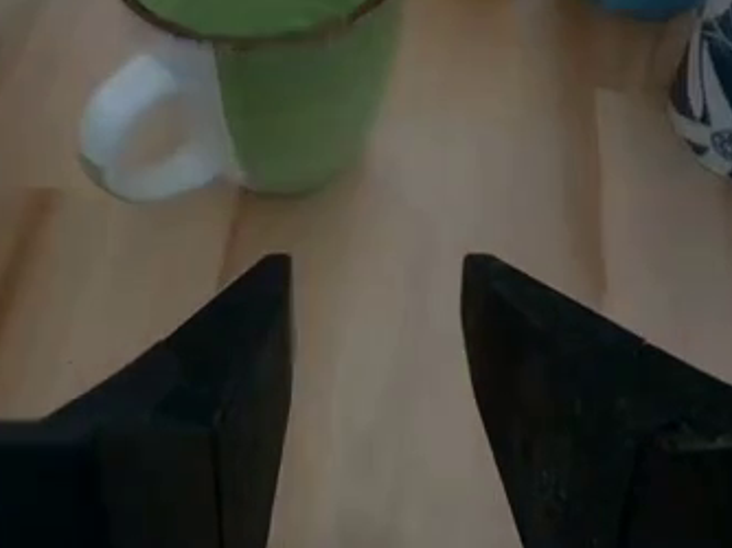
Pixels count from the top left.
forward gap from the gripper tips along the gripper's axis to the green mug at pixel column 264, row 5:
15.9 cm
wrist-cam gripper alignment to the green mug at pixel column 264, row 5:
left: 3.1 cm, then up: 2.4 cm
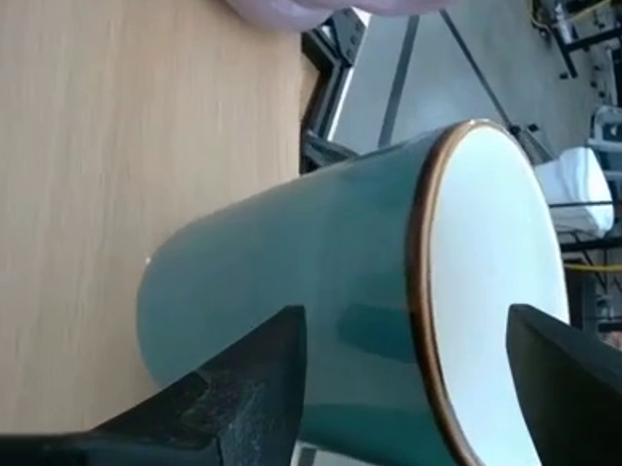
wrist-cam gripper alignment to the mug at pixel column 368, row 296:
left: 1.0 cm, then up: 0.5 cm
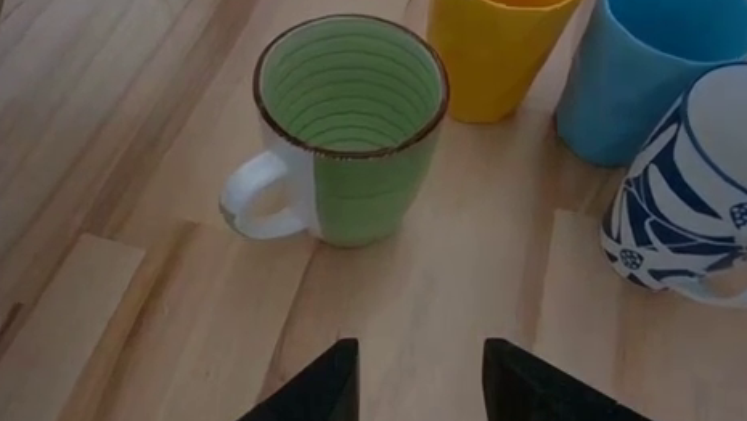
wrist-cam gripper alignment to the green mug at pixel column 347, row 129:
left: 2.9 cm, then up: 3.4 cm
